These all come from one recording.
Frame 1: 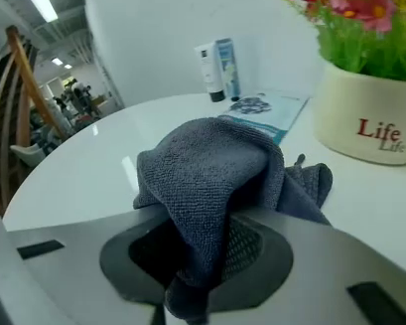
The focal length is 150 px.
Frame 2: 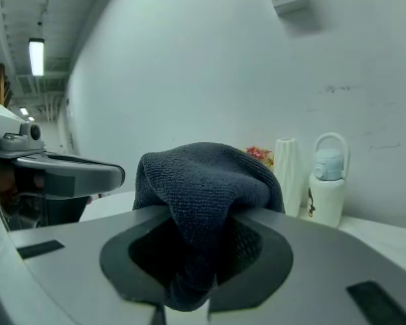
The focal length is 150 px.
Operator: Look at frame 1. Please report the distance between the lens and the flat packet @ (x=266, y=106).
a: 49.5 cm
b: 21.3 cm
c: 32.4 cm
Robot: b: 21.3 cm
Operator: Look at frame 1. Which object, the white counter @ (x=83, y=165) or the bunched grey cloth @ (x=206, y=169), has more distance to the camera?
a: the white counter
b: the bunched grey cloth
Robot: a: the white counter
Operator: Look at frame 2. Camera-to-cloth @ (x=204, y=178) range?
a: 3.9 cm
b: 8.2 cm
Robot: b: 8.2 cm
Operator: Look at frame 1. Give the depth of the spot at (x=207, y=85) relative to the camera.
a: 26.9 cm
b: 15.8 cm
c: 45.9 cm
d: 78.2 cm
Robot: a: 26.9 cm
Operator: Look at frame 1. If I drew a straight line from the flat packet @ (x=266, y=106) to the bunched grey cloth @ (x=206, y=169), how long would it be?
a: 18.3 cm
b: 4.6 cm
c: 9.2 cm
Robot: a: 18.3 cm
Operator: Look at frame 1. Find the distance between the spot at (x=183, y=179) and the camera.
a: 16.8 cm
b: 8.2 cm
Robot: b: 8.2 cm
